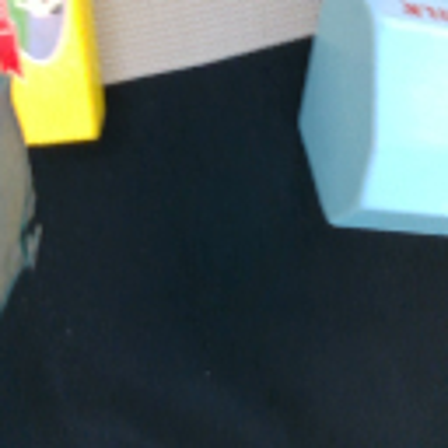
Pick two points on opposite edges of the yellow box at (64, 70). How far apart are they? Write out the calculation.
Physical span ≈ 2.6 cm
Opposite edges: (24, 72), (94, 69)
Apparent span = √((94 − 24)² + (72 − 69)²) = 70 px
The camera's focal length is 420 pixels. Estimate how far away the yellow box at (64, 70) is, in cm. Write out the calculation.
Distance = focal length × physical span ÷ apparent span = 420 × 2.6 ÷ 70 = 15.6 cm
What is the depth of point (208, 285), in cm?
21.7
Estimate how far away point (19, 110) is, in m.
0.166
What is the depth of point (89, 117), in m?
0.166
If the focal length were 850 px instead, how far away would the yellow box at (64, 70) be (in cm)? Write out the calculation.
Distance = focal length × physical span ÷ apparent span = 850 × 2.6 ÷ 70 = 31.6 cm
